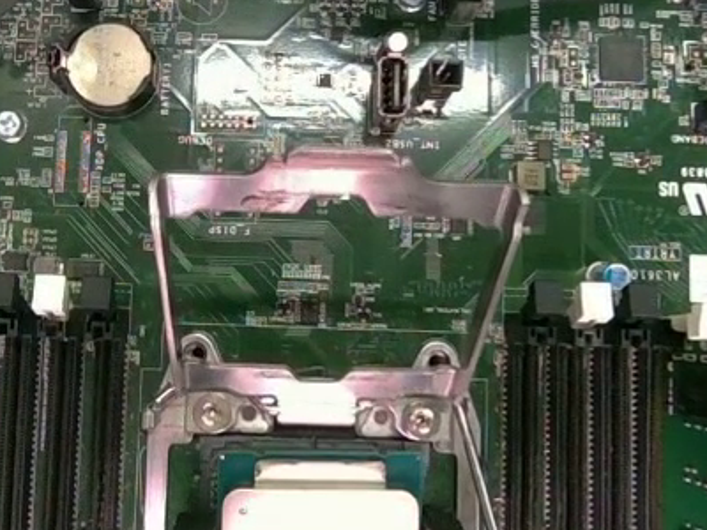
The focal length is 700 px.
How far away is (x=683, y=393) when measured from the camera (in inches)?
6.20

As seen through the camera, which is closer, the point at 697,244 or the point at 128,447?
the point at 128,447

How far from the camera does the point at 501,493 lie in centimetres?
16.3

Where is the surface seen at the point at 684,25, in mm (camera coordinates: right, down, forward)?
(81, -59, 179)

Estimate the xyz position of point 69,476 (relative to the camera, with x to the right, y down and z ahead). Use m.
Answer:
(-0.064, 0.048, 0.152)

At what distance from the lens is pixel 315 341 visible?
6.41 inches

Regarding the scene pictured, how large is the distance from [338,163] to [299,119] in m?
0.014

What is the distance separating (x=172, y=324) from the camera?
15.8cm

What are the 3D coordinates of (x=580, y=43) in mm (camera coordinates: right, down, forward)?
(55, -54, 175)

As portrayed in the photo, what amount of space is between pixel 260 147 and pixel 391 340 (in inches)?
2.15

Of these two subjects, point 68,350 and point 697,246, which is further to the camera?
point 697,246

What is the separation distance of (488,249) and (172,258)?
0.074m

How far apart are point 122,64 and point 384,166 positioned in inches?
2.57

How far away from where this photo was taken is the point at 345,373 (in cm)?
16.0

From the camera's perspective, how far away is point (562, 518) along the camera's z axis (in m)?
0.164

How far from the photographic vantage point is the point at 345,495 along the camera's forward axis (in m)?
0.151

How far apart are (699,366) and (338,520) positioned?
82mm

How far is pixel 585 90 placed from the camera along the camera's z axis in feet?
0.573

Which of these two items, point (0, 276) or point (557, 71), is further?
point (557, 71)

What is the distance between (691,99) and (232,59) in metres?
0.112

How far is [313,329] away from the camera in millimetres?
163
